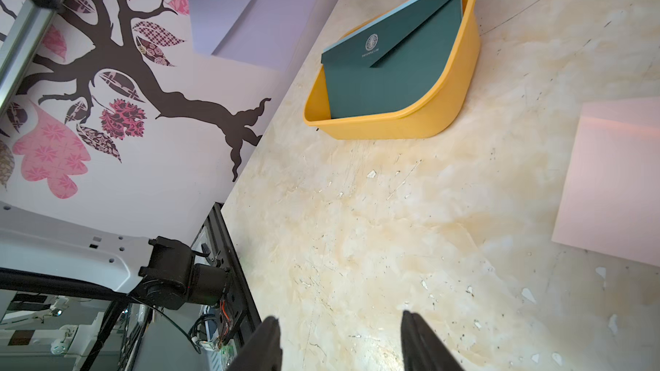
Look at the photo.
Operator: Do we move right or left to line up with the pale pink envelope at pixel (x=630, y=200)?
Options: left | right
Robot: right
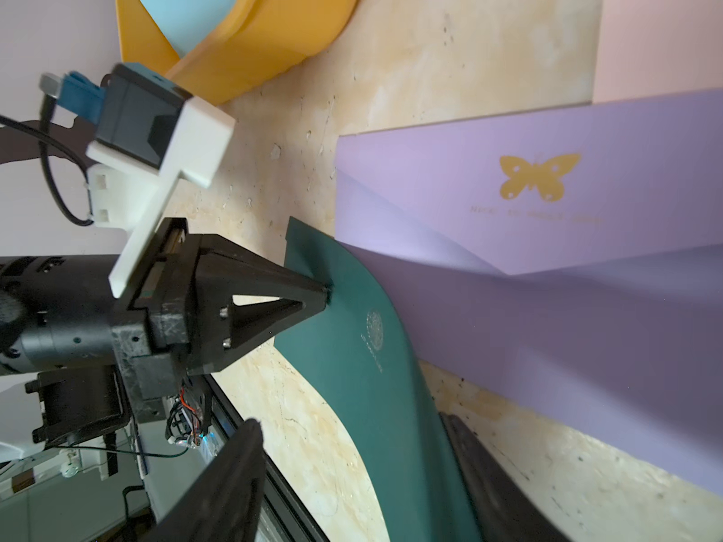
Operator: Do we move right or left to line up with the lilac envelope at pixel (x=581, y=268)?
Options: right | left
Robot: right
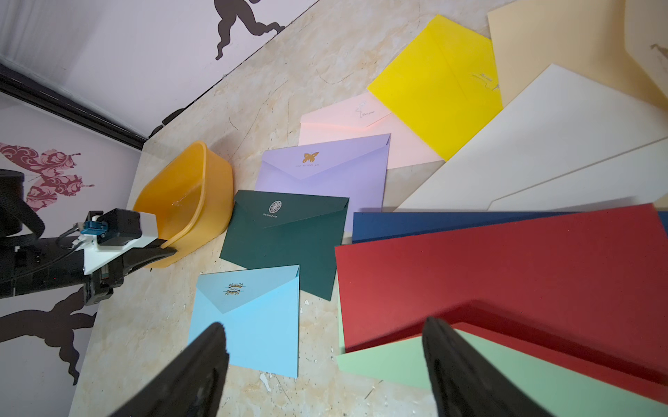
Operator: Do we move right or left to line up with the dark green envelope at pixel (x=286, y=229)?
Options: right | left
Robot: left
